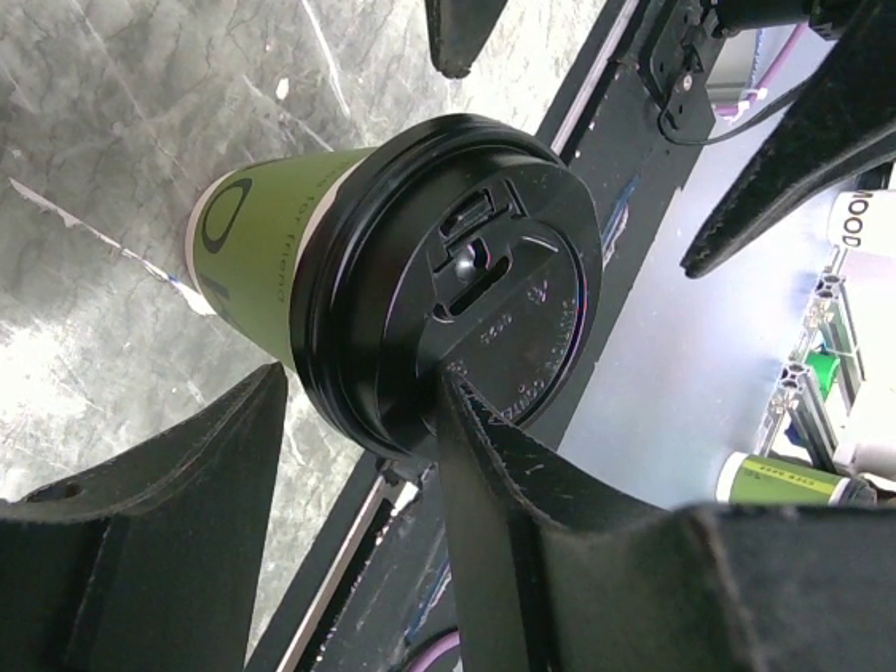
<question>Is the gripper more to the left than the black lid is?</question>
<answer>Yes</answer>
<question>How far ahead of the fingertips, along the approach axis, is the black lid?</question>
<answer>1.4cm</answer>
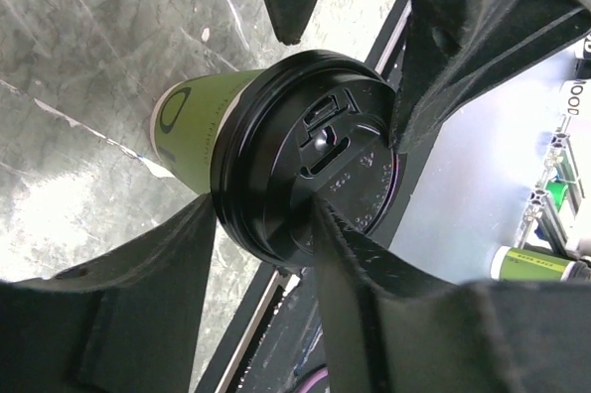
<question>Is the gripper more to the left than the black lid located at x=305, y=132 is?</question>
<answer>Yes</answer>
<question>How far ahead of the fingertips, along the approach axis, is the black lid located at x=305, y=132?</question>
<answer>0.9cm</answer>
